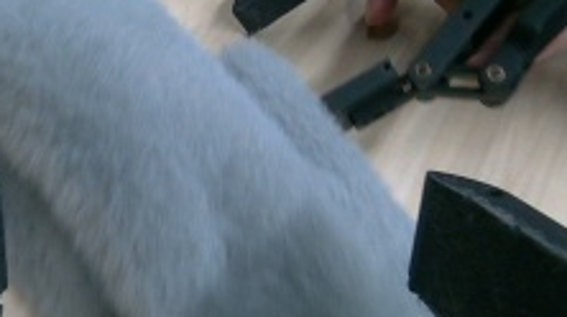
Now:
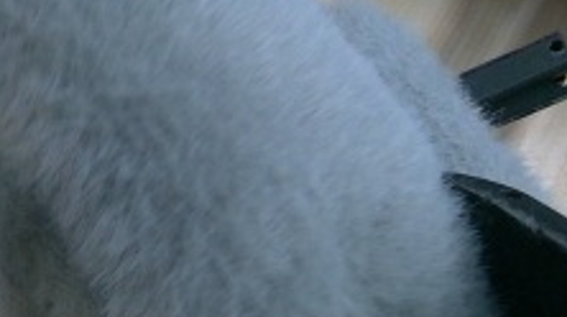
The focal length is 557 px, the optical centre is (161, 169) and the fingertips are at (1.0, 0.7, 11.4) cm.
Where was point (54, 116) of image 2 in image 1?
[36, 132]
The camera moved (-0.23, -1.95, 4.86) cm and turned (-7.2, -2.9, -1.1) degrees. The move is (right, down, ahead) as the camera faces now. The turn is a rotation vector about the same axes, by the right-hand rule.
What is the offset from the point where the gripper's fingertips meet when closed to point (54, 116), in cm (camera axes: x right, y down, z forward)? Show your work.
Same point in image 1: (36, 132)
Lens distortion: small
With the camera's turn undone = (36, 132) rotated by (7.2, 2.9, 1.1) degrees = (65, 59)
Parallax in y = 59 - 116 = -57 px
Pixels from centre = 59 - 169 = -110 px
Depth = (focal length × move down - pixels from centre × move ahead) / parallax = (557 × (-1.95) - (-110) × 4.86) / (-57) = (-1086.15 - (-534.6)) / (-57) = -551.55 / (-57) = 9.7 cm
Right of the camera = (x - centre x) × depth / focal length = (54 - 161) × 9.7 / 557 = -1.9 cm
Down from the camera = (y - centre y) × depth / focal length = (116 - 169) × 9.7 / 557 = -0.9 cm
Offset = (right, down, depth) - fingertips = (-1.9, -0.9, 9.7) - (1.0, 0.7, 11.4) = (-2.9, -1.6, -1.7) cm
If I closed now, would that point be between the fingertips? no
